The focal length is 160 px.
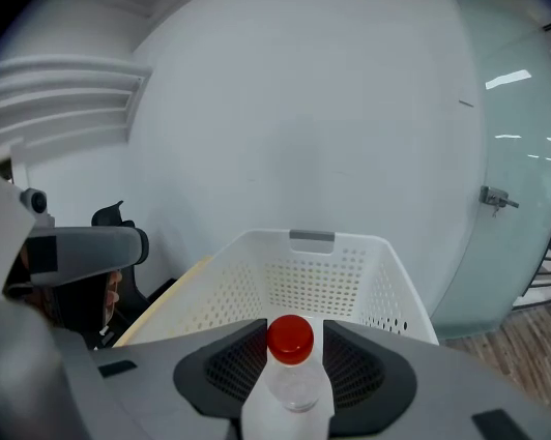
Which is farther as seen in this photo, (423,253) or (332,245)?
(423,253)

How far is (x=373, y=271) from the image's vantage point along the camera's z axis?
23.3cm

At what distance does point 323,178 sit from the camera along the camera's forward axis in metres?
0.69

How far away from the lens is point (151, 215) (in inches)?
51.14

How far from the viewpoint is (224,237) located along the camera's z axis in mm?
1040

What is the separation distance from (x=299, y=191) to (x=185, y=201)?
81.7 cm

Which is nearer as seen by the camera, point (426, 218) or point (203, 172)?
point (426, 218)

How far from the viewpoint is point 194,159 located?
92.4cm

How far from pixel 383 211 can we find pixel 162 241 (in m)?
1.79

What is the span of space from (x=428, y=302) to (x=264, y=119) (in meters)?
1.44

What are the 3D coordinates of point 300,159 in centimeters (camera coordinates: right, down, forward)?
(11.3, -28.0, 70.6)

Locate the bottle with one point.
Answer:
(293, 383)

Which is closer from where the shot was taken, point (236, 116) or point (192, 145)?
point (236, 116)

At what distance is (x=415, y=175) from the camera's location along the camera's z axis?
529 millimetres

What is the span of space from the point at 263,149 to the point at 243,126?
0.16 meters

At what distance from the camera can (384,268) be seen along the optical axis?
201mm

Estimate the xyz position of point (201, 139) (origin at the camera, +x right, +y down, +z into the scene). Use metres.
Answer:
(-0.437, -0.479, 0.859)

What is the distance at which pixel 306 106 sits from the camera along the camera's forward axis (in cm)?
61.9
